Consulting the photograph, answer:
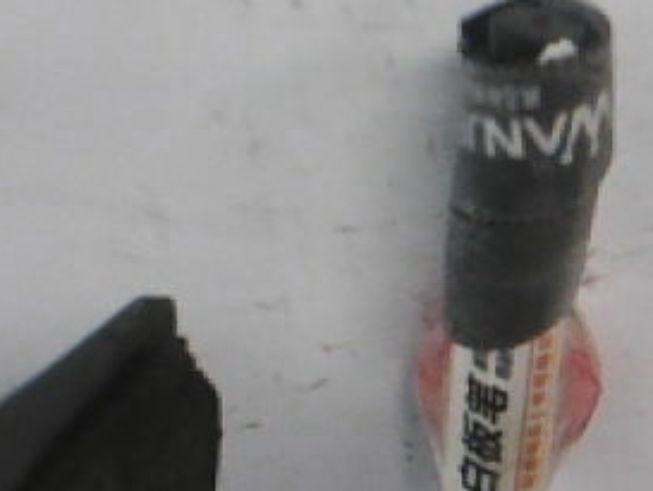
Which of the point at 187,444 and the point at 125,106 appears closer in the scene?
the point at 187,444

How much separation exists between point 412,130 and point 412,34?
0.052ft

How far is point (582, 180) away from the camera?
14.8 cm

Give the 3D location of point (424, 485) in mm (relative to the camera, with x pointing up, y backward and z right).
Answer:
(-43, -216, 18)

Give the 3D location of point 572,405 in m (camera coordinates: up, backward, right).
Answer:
(-0.025, -0.183, 0.038)

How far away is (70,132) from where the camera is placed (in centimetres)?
18.9

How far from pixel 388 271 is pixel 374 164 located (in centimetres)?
2.0

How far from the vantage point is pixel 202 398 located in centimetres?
12.0

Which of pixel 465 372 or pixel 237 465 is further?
pixel 237 465

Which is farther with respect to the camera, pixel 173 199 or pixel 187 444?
pixel 173 199

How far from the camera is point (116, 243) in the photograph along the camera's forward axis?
0.652 feet

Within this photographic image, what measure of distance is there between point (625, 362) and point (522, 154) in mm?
66

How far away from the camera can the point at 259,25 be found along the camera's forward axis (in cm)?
17.4

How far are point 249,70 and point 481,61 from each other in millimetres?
47

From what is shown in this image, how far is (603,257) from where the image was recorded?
186mm

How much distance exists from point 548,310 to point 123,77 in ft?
0.241

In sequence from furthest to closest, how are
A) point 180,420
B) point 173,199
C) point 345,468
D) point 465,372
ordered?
point 345,468 → point 173,199 → point 465,372 → point 180,420

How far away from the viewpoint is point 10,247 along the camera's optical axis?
0.663 feet

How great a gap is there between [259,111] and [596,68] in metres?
0.060

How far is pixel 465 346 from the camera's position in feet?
0.549

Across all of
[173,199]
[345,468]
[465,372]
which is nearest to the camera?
[465,372]

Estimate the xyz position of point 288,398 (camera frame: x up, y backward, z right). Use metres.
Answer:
(-0.026, -0.210, -0.006)

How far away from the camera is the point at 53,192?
0.640ft
